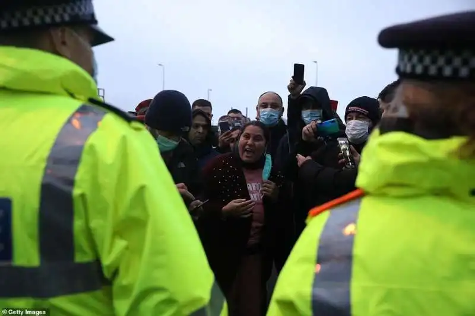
camera-to-shouting woman distance: 4.6 metres.
the black jacket @ (321, 165) distance to camera: 4.6 metres.
depth to the black beanie hat @ (169, 112): 4.4 metres.
the person filming with phone @ (308, 142) distance from lens: 4.8 metres.
measured depth of point (378, 208): 2.5 metres.
further back: point (12, 191) or the smartphone @ (346, 152): The smartphone @ (346, 152).
viewer distance to point (459, 155): 2.5 metres.
